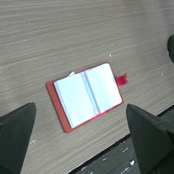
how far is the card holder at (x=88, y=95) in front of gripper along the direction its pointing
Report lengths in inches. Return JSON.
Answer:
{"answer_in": 4.5}
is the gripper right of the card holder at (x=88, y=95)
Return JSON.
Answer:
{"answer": false}
